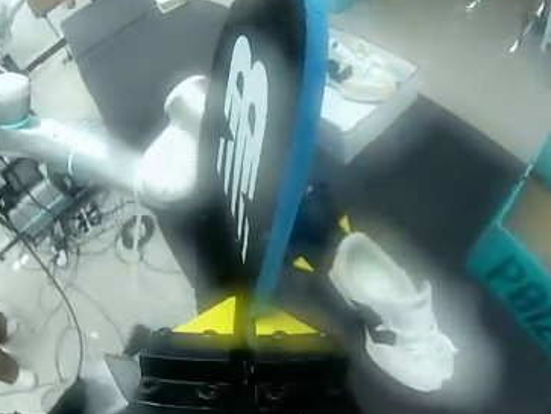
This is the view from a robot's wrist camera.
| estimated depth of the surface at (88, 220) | 167.1 cm. |
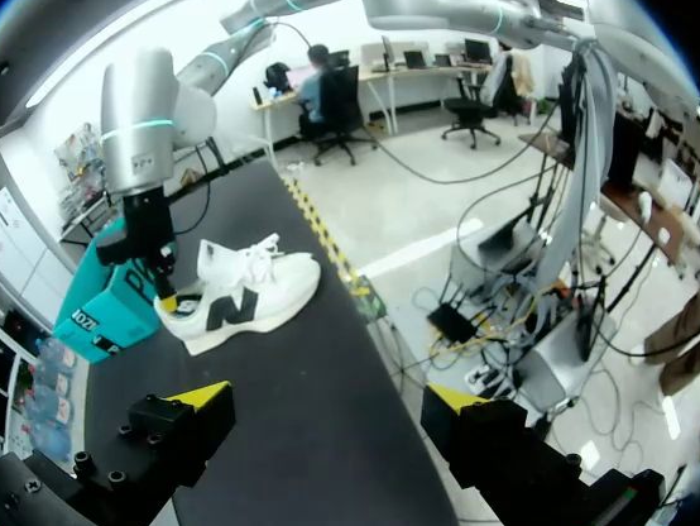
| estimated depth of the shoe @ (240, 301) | 38.4 cm. |
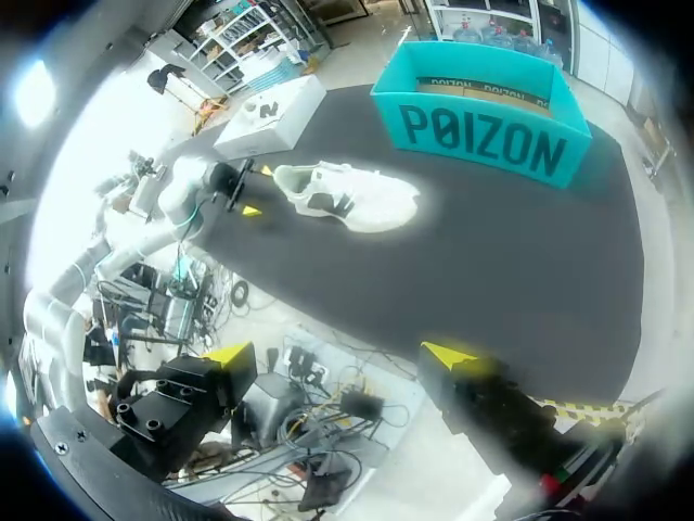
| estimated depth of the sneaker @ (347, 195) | 38.2 cm. |
